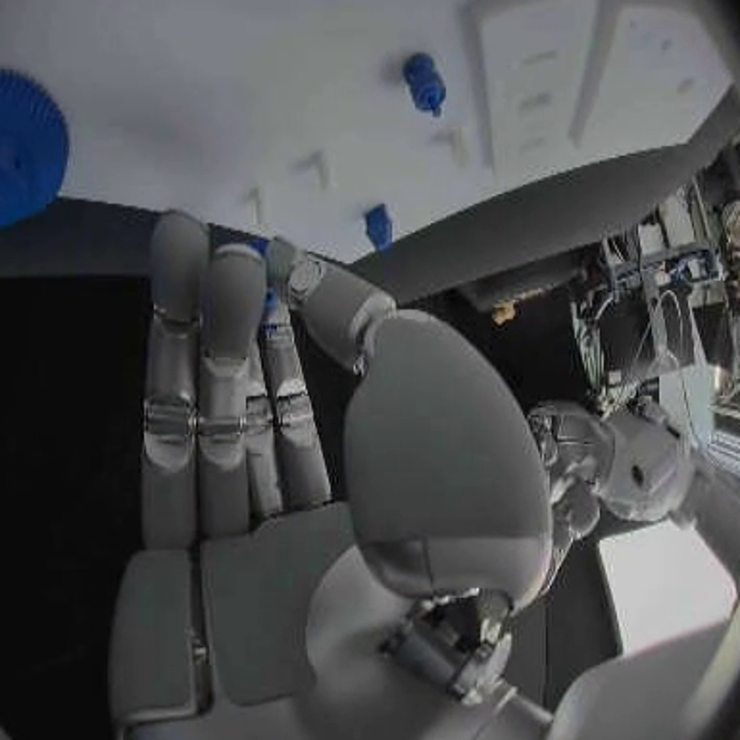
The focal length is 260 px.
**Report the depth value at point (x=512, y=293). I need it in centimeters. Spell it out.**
One hundred seventeen centimetres

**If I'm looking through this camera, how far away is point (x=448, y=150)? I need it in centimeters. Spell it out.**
Thirteen centimetres

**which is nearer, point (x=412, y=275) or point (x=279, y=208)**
Point (x=279, y=208)

